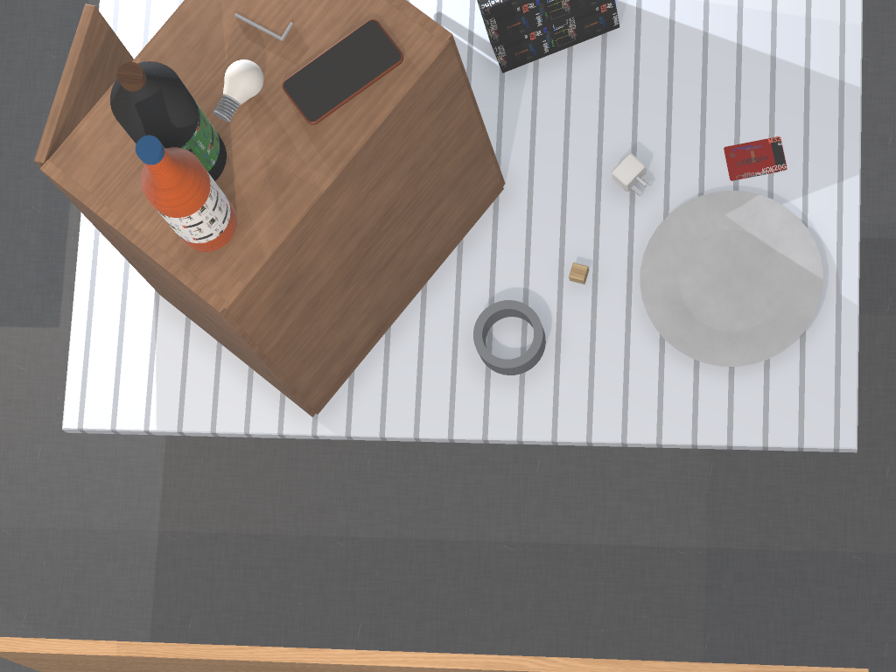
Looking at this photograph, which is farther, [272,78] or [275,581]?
[275,581]

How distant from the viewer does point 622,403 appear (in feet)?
11.787

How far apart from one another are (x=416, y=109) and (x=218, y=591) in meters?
1.640

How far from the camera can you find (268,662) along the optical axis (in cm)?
334.3

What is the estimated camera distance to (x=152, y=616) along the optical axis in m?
4.547

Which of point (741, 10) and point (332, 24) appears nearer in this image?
point (332, 24)

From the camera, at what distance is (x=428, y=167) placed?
3.331m

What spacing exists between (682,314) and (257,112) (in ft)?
2.674

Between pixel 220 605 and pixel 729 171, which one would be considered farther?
pixel 220 605

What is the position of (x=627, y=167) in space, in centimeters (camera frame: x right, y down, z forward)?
(26.6, -24.9, 363.6)

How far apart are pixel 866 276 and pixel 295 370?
1.488m

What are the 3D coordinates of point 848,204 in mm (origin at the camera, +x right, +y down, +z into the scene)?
(589, -194, 3620)

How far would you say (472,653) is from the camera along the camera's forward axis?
4455 mm

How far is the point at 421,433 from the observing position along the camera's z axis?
11.879 feet

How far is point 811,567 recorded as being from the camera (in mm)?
4414

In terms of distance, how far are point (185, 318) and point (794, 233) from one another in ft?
3.011

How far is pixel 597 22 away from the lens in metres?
3.678

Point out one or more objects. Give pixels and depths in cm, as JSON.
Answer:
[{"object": "hex key", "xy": [265, 30], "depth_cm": 311.3}, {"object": "block", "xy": [578, 273], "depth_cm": 362.4}]
